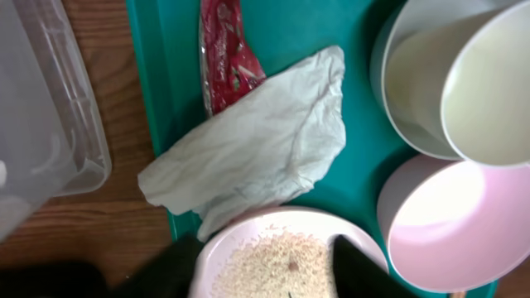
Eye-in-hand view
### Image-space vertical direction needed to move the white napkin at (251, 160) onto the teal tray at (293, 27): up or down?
Up.

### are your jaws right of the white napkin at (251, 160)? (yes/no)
Yes.

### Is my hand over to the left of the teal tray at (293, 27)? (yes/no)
Yes.

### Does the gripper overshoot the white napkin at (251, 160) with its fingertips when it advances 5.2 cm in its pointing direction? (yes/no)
No.

